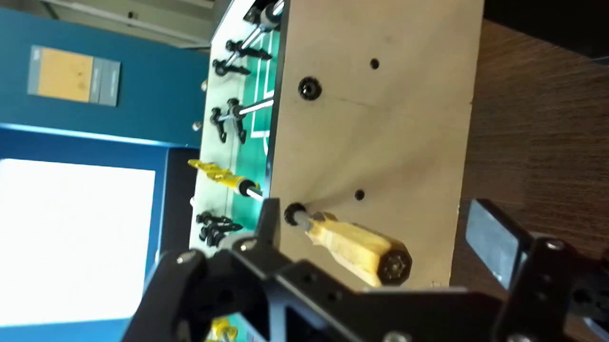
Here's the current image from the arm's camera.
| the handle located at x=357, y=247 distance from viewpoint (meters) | 0.25 |
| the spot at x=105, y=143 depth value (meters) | 2.51 |
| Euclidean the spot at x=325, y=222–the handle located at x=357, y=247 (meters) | 0.07 |
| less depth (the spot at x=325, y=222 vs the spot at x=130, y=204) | spot at x=325, y=222 |
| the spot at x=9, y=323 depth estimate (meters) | 2.38 |
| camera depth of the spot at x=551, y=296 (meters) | 0.09 |
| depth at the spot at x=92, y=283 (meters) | 2.56 |
